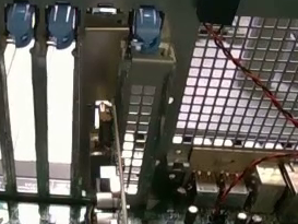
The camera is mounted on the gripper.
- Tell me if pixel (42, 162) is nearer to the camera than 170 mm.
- no
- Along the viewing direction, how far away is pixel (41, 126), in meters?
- approx. 0.228 m
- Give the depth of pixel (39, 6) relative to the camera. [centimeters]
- approx. 20.1 cm
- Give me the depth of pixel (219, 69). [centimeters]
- approx. 23.2 cm
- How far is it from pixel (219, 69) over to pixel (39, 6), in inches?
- approx. 3.8 in
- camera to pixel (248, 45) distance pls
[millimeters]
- approx. 225 mm
